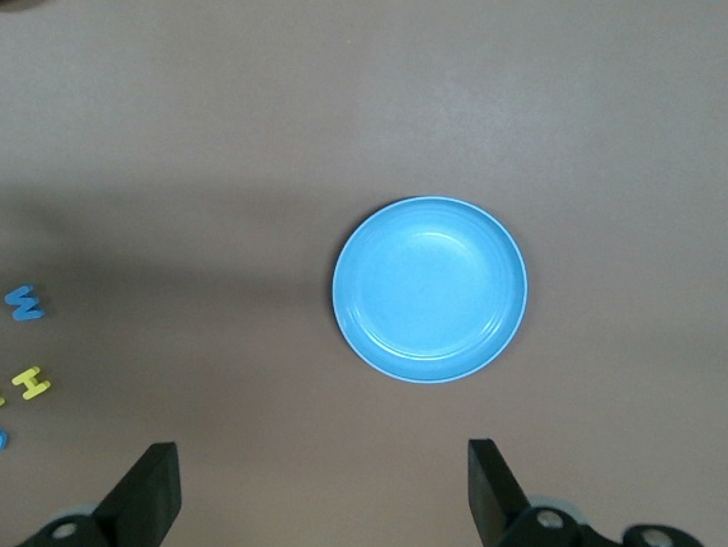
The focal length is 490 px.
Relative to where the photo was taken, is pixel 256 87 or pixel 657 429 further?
pixel 657 429

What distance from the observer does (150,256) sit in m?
0.523

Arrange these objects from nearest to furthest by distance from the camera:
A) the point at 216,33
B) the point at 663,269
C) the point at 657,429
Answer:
the point at 216,33
the point at 663,269
the point at 657,429

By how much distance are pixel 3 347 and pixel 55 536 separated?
1.873 feet

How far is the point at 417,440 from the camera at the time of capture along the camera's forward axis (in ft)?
1.859

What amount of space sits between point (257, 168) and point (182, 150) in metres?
0.079

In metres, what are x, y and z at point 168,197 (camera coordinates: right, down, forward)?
(-0.205, -0.079, 0.508)

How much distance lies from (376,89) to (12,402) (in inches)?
21.51

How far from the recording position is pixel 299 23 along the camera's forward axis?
467 millimetres

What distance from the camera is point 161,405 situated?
1.849 feet

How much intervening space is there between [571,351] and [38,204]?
1.947 feet

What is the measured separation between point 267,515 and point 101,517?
21.25 inches

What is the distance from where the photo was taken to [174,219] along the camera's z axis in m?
0.514

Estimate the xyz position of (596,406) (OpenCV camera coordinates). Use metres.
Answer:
(0.260, 0.149, 0.552)

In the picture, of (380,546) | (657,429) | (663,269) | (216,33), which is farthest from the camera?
(380,546)

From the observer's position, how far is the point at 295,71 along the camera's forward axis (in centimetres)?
47.8

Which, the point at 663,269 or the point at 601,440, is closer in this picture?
the point at 663,269

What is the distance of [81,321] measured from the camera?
54.2 cm

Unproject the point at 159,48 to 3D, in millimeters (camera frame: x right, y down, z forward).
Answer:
(-201, -221, 475)

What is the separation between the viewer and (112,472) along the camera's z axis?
58.5 cm

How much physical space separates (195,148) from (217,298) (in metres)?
0.159

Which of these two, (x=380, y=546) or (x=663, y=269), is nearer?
(x=663, y=269)

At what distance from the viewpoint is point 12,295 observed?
531 millimetres
